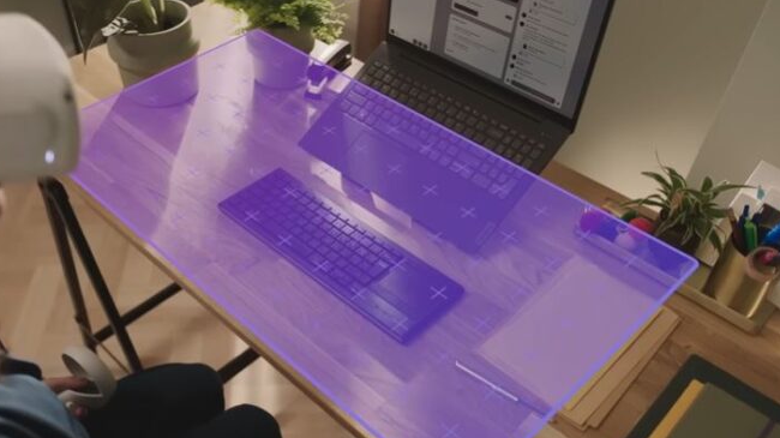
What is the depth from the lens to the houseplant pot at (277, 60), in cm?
135.4
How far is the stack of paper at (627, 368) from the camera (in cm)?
93.1
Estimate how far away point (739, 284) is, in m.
0.974
